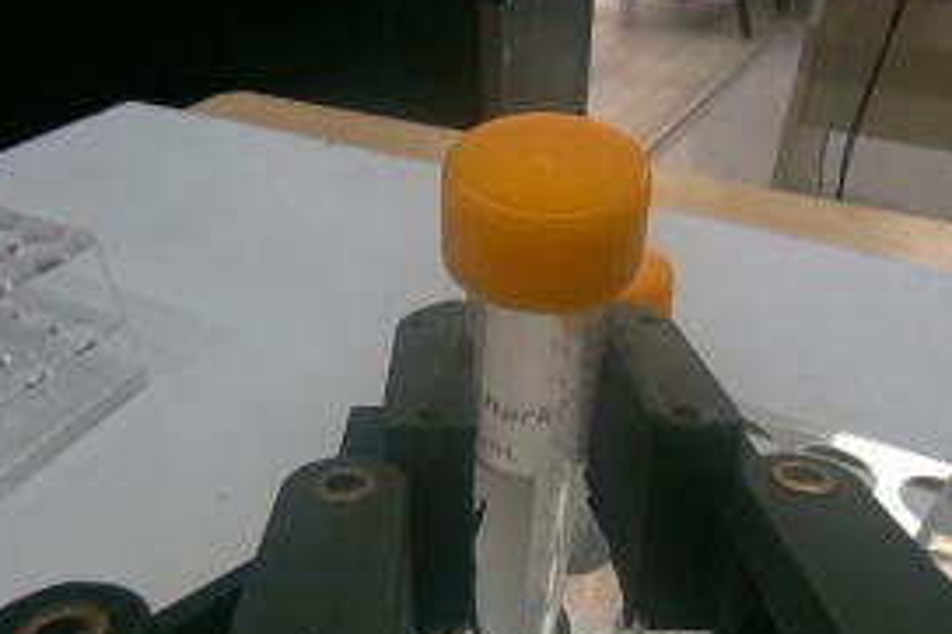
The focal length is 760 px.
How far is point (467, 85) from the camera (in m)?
1.550
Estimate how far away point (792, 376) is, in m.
0.318
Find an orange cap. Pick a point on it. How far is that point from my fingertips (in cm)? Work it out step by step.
Where the fingertips would meet: at (535, 419), depth: about 11.2 cm
Orange cap: at (544, 180), depth: about 6.7 cm
Forward = object depth - fingertip depth = 6.7 - 11.2 = -4.5 cm
Right of the fingertips: about -0.3 cm
Down from the fingertips: about -2.3 cm
Straight-line distance = sqrt(forward^2 + right^2 + down^2) = sqrt((-4.5)^2 + (-0.3)^2 + (-2.3)^2) = 5.1 cm
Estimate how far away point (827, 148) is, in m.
1.473
